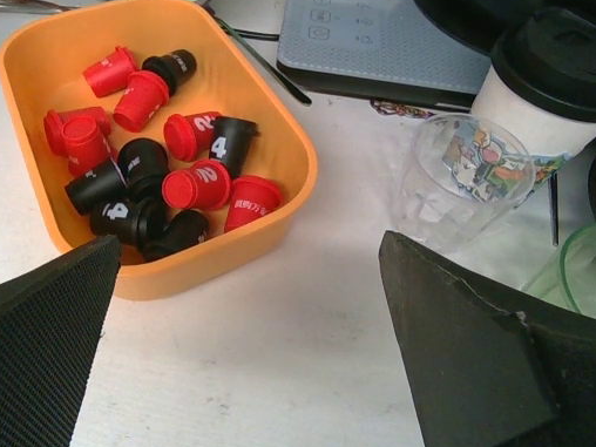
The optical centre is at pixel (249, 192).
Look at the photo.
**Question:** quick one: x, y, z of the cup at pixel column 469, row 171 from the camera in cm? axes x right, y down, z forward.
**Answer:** (15.6, -1.4, 32.5)

